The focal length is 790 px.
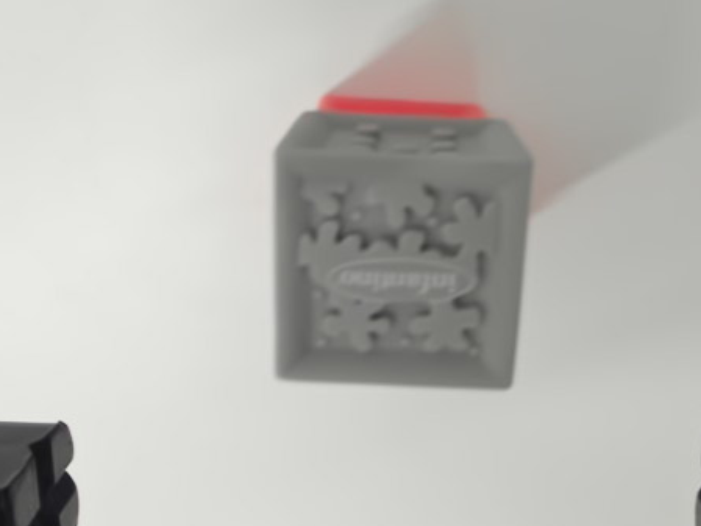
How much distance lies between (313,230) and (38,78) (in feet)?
0.482

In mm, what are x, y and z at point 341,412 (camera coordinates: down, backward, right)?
(56, -300, -3)

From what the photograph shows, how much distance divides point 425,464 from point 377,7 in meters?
0.169

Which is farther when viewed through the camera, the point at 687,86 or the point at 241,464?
the point at 241,464

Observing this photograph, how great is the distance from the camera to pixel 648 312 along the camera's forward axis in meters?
0.279

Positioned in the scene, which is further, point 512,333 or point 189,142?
point 189,142

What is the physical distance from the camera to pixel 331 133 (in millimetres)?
196

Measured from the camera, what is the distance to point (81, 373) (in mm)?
302

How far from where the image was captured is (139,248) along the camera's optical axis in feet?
0.934

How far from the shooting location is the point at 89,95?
0.269 meters

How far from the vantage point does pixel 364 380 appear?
179 mm

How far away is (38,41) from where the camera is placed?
0.264 m

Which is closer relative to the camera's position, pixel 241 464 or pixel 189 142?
pixel 189 142

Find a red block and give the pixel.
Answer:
(403, 106)

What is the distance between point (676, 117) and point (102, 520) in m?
0.262

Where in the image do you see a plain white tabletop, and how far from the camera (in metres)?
(78, 97), 0.269 metres

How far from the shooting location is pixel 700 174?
10.33 inches

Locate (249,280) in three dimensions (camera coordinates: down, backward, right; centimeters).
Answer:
(0.6, -28.6, -3.6)

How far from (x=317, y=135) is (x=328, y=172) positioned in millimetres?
32
